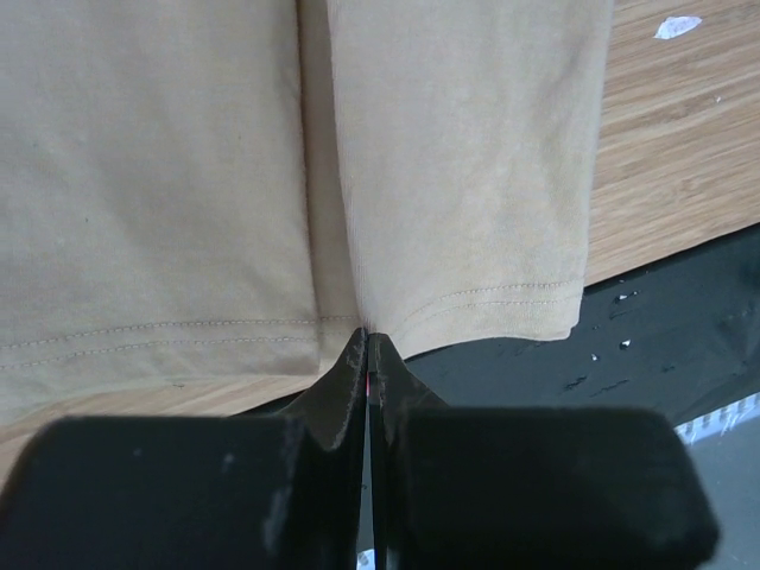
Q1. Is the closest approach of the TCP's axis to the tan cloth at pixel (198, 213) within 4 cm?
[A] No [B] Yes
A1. A

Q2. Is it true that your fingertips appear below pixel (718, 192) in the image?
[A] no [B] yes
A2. B

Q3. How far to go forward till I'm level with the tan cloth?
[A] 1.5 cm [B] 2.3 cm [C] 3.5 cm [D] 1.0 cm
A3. C

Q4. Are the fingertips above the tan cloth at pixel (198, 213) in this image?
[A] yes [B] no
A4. B

